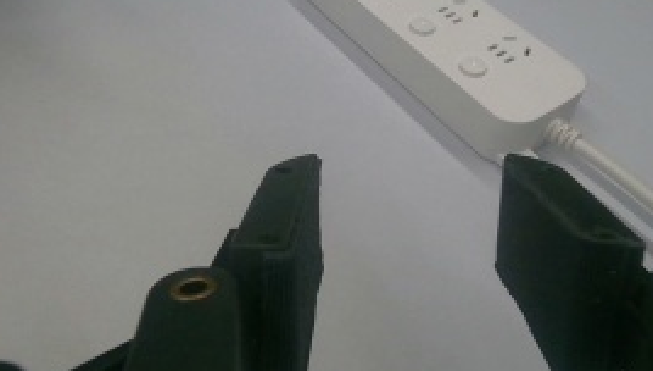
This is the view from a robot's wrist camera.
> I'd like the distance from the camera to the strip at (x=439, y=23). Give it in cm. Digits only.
29.9
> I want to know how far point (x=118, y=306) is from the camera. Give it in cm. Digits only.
22.4
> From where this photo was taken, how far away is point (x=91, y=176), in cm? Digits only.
26.4
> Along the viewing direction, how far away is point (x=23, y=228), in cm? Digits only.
24.5
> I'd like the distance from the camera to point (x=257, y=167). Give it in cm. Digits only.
27.0
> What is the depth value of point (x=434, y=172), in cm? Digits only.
27.2
